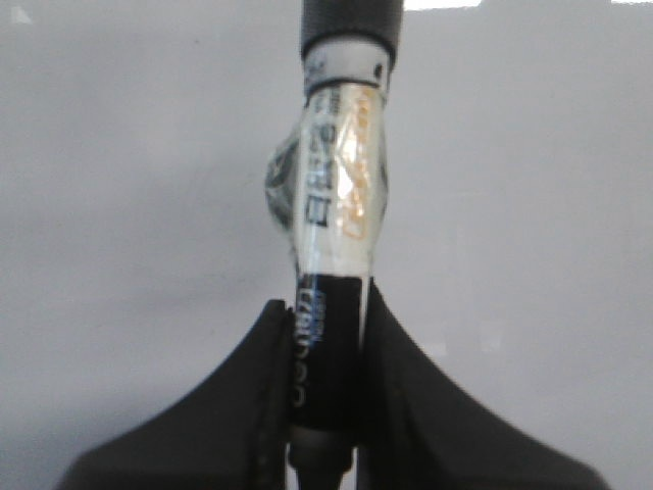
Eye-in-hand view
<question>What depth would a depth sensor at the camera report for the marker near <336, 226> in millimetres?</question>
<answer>102</answer>
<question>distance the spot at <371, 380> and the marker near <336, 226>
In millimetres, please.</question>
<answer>31</answer>
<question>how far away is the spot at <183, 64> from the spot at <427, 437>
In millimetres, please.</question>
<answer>178</answer>
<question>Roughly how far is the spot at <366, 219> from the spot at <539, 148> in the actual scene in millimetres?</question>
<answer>154</answer>
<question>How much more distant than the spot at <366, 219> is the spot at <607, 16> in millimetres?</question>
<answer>106</answer>
